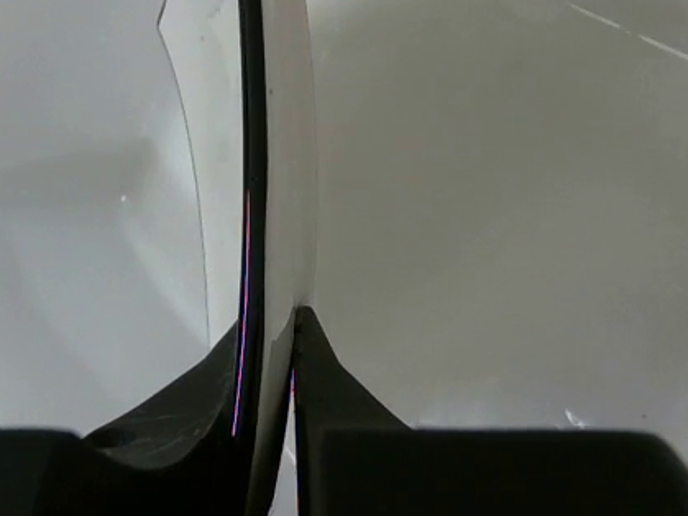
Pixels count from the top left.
The separation between the fingertips and the plate at pixel (x=266, y=94) measures 6.2 cm.
